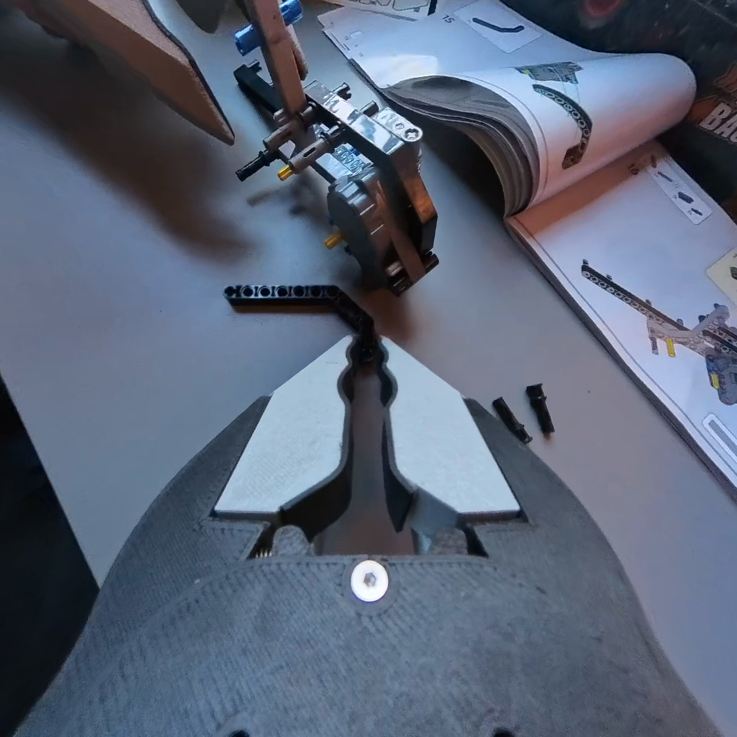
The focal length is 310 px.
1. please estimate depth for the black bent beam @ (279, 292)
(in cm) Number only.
15.3
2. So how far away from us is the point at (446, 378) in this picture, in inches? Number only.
6.1
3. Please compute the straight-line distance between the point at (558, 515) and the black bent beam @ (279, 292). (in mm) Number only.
140
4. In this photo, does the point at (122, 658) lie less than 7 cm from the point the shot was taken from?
Yes.
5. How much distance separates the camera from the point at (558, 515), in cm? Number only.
6.4
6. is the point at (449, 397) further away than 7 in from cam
No.
